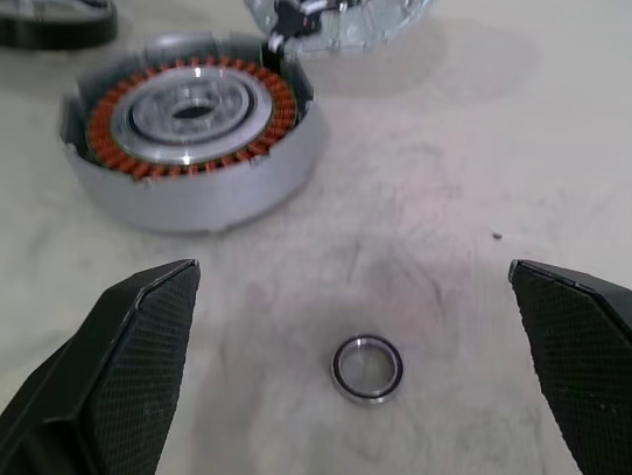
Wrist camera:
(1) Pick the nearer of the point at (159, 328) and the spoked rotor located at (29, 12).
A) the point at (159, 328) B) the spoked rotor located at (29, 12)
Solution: A
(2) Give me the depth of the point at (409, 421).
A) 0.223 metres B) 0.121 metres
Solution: B
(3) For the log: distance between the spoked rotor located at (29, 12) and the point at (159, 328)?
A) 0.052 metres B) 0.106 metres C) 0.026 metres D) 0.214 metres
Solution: D
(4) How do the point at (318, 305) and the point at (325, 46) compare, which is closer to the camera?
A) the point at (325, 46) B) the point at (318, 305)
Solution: B
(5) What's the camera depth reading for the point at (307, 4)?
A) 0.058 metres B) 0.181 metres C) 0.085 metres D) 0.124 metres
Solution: B
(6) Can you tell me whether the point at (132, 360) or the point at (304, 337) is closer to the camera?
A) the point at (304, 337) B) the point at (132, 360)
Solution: B
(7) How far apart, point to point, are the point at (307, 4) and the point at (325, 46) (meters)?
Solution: 0.019 metres.
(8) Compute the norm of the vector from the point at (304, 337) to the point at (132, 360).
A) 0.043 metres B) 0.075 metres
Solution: B
